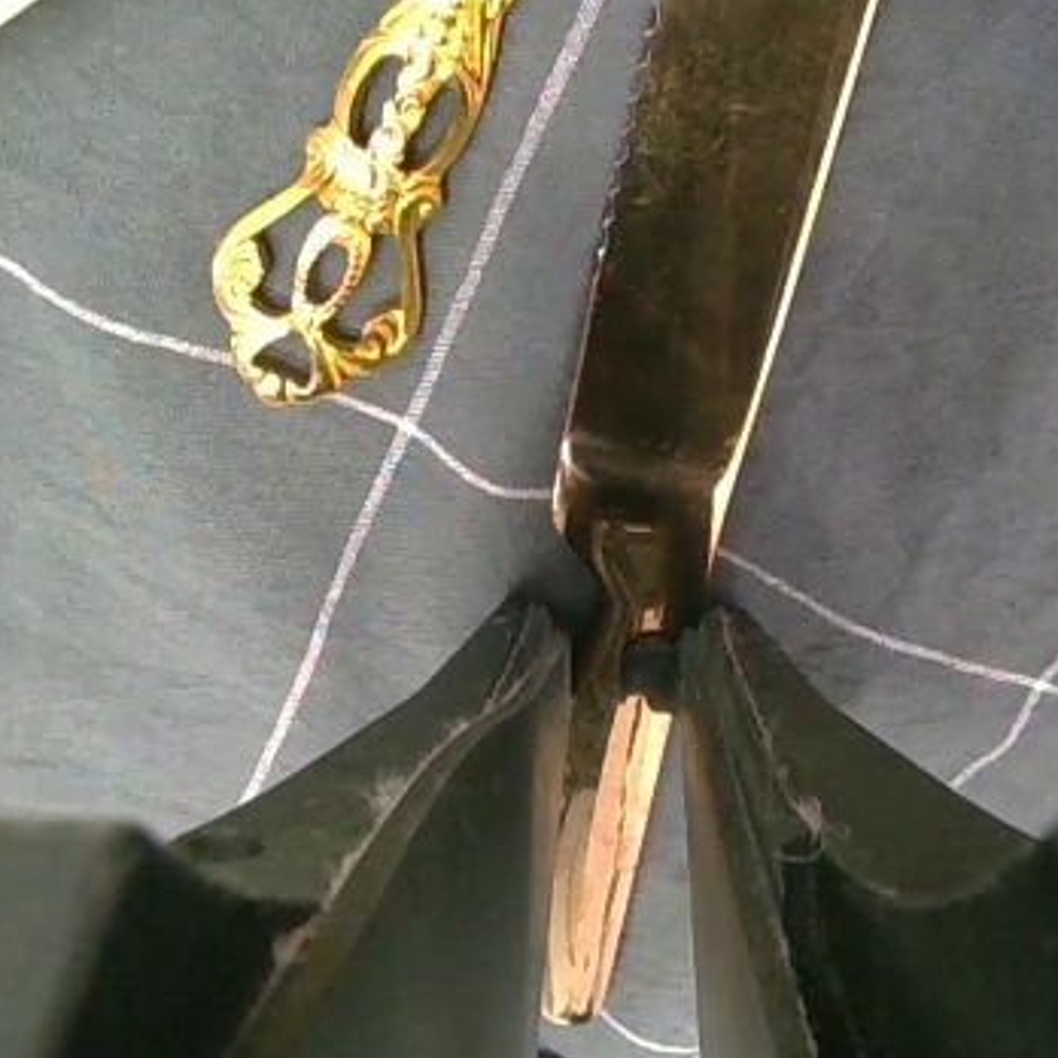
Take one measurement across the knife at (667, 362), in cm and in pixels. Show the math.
Actual size ~ 1.9 cm
Endpoints: (585, 340), (761, 388)
Apparent size = sqrt((761 - 585)**2 + (388 - 340)**2) = 182 px
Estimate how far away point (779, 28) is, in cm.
10.5
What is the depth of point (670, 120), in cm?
10.9
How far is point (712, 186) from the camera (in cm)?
11.3
